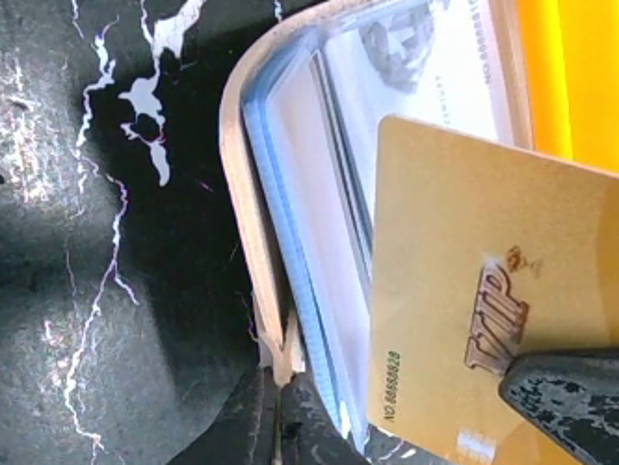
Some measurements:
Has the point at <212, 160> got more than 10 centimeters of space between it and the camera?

Yes

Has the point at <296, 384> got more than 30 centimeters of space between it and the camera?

No

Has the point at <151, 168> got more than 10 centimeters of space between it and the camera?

Yes

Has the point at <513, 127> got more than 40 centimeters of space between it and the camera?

No

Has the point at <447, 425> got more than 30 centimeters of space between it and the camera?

No

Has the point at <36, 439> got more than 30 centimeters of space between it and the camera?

No

